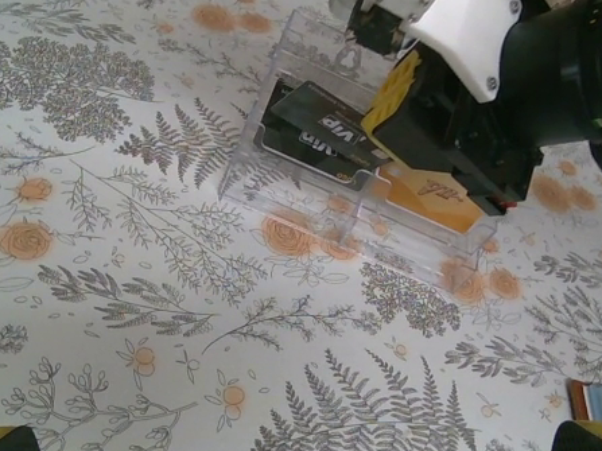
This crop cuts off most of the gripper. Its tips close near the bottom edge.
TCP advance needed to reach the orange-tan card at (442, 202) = 30.3 centimeters
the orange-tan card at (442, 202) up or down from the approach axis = down
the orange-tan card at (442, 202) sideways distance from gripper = 11.5 centimeters right
